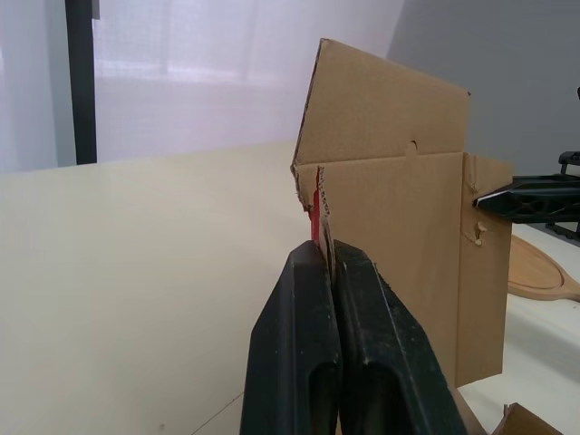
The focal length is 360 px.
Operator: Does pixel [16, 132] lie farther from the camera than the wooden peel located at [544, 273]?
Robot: yes
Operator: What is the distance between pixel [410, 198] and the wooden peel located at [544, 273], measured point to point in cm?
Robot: 45.3
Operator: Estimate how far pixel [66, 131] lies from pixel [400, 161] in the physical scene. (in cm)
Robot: 69.7
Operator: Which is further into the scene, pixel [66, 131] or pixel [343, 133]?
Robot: pixel [66, 131]
